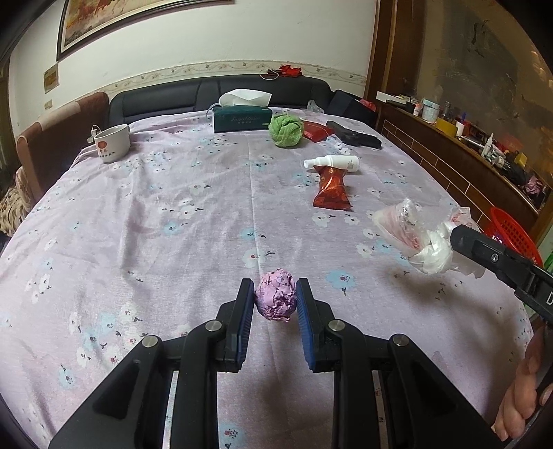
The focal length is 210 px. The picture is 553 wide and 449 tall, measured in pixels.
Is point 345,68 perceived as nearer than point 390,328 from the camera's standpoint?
No

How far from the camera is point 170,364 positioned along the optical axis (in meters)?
0.06

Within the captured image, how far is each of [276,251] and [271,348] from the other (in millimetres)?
96

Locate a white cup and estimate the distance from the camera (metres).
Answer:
[113,142], 0.321 metres

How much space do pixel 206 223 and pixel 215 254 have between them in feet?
0.15

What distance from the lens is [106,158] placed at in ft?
1.08

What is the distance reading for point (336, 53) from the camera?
1254 mm

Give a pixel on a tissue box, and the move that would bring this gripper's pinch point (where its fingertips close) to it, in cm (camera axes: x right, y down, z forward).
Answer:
[242, 117], offset (-7.9, -30.3, 32.4)

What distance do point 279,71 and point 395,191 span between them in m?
1.54

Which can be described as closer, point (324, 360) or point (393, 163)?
point (324, 360)

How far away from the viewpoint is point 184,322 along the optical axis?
14.3 cm

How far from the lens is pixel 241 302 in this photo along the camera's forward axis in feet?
0.32

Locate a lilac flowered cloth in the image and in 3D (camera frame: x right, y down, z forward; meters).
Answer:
[145, 214], at (-0.162, -0.019, 0.229)

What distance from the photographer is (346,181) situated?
1.080 ft

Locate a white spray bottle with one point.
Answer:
(334,162)

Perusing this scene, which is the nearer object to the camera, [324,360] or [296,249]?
[324,360]

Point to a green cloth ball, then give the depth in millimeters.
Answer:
[286, 130], 387 millimeters

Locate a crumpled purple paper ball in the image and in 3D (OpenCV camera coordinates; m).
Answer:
[275,299], at (0.000, 0.037, 0.108)

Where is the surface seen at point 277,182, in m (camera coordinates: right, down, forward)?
(0.003, -0.070, 0.306)

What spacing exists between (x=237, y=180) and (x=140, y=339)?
0.24 meters

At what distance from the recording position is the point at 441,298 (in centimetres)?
17.3

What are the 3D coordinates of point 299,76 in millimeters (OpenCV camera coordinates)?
(181, -1184, 1325)

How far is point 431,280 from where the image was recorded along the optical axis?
19.1 cm
